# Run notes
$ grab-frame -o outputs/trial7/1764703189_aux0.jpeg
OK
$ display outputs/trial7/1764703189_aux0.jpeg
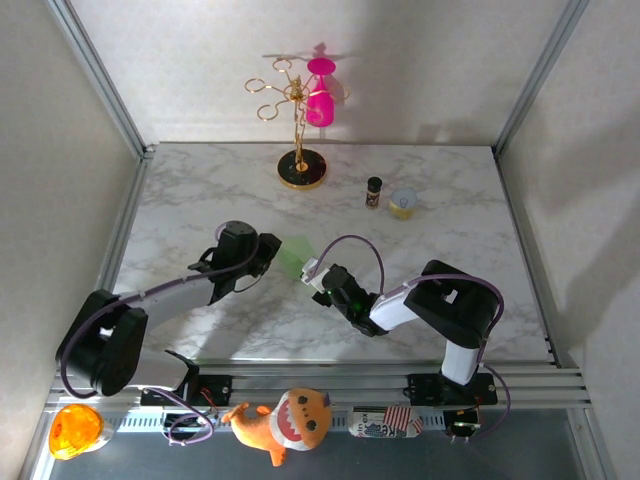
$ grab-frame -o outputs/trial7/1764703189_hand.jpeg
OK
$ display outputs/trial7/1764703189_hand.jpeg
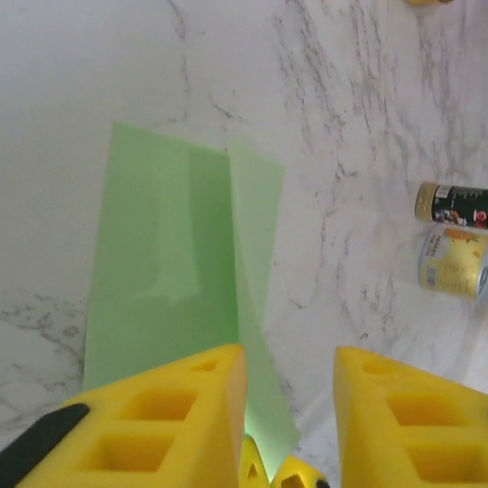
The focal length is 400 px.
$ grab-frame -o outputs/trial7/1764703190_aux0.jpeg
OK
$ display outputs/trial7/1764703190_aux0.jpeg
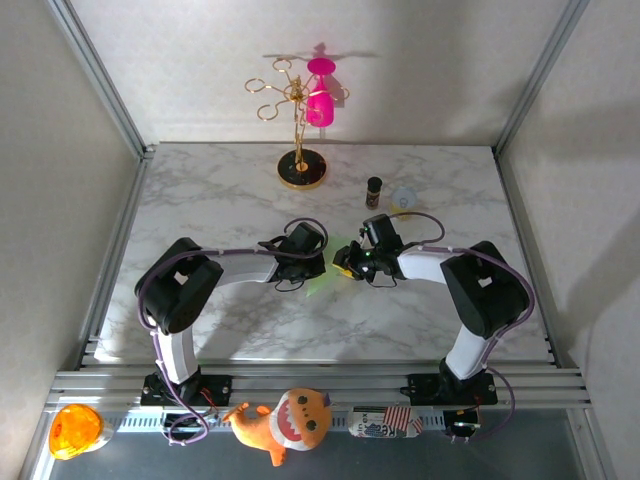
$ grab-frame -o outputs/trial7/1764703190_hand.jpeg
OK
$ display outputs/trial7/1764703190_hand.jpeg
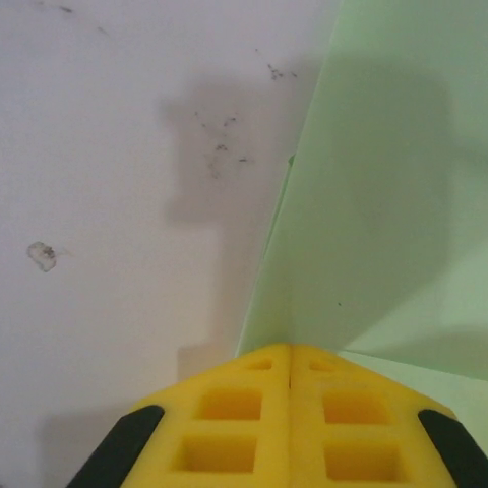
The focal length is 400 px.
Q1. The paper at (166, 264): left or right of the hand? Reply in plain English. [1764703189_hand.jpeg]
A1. Left.

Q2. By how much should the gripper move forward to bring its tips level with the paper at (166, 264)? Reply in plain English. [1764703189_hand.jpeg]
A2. Roughly 72 mm ahead of the tips.

